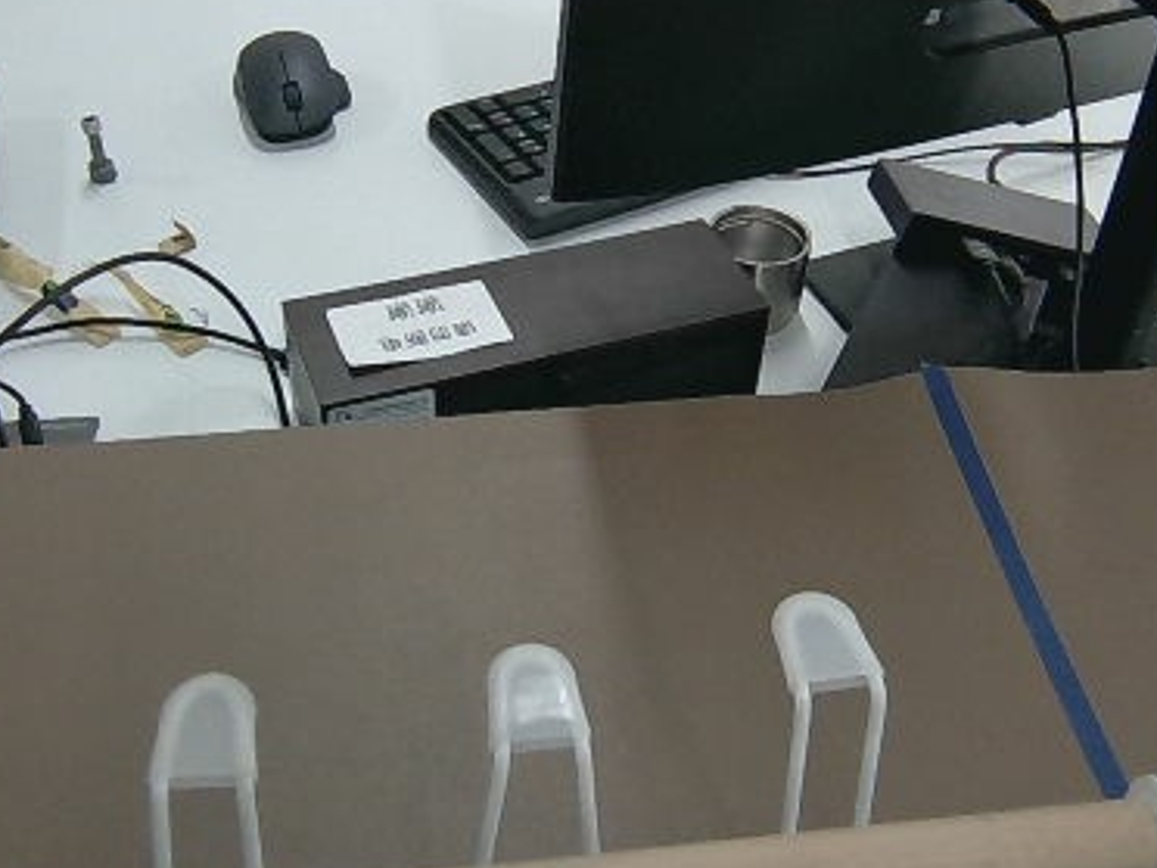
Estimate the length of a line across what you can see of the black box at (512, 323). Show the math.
True size ≈ 23.0 cm
Edge pixels: (292, 340), (763, 304)
Size in the image = √((763 - 292)² + (340 - 304)²) = 472 px
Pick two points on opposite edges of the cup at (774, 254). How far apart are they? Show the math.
True size ≈ 6.1 cm
Edge pixels: (748, 205), (799, 301)
Size in the image = √((799 - 748)² + (301 - 205)²) = 109 px
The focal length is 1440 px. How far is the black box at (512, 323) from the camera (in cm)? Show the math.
Distance = focal length · true size / size in the image = 1440 · 23.0 / 472 = 70.2 cm
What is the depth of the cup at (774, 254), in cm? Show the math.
Distance = focal length · true size / size in the image = 1440 · 6.1 / 109 = 80.6 cm
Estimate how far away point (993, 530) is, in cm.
55.2
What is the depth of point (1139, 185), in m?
0.67
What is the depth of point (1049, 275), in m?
0.78
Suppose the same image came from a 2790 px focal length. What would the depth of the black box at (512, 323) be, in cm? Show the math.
Distance = focal length · true size / size in the image = 2790 · 23.0 / 472 = 136.0 cm
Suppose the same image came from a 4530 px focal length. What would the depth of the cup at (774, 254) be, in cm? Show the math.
Distance = focal length · true size / size in the image = 4530 · 6.1 / 109 = 253.5 cm
